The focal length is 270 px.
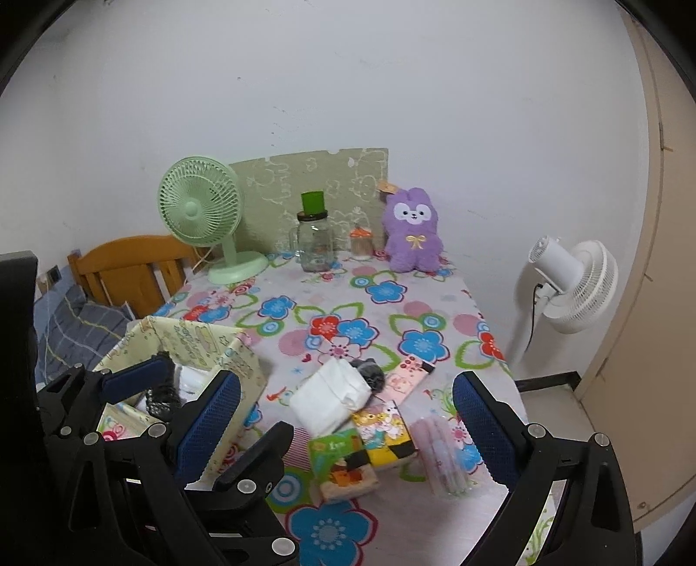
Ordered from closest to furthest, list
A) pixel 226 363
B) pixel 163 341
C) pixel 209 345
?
pixel 226 363
pixel 209 345
pixel 163 341

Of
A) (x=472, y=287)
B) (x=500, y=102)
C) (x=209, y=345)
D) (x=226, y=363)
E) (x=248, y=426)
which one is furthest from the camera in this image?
(x=472, y=287)

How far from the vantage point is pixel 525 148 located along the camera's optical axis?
53.8cm

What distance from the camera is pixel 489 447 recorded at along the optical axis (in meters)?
0.07

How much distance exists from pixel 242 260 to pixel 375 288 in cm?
37.5

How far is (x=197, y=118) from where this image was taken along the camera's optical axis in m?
0.56

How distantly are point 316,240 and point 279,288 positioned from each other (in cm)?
13.9

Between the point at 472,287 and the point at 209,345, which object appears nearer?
the point at 209,345

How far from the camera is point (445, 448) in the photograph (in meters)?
0.23

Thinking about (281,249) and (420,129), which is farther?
(281,249)

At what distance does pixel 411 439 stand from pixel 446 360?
15.2 cm

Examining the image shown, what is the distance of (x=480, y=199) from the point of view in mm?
640

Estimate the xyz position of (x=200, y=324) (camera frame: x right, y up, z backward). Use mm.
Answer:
(-188, -34, -310)

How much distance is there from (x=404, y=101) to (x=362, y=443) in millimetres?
713

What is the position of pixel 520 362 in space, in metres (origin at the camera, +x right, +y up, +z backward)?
(0.758, -0.279, -0.961)

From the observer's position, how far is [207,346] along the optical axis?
0.32 m

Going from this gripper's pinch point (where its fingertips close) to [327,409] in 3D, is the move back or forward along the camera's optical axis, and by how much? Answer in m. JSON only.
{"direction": "forward", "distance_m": 0.140}

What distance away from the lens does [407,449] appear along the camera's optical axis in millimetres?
233

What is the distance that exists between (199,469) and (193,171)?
1.838ft

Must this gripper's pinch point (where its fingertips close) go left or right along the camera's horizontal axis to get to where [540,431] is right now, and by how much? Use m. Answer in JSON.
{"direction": "right", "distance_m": 0.062}

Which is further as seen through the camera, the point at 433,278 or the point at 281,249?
the point at 281,249

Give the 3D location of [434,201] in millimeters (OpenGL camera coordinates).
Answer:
(239, 259, -661)

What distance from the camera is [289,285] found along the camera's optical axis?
593mm

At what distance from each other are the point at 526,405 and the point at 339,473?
1210 mm

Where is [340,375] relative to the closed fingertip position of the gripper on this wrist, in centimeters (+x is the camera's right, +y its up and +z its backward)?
(-0.7, -4.8, -15.6)

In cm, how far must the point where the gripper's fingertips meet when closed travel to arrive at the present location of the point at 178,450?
8.7

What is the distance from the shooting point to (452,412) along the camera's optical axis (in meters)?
0.29
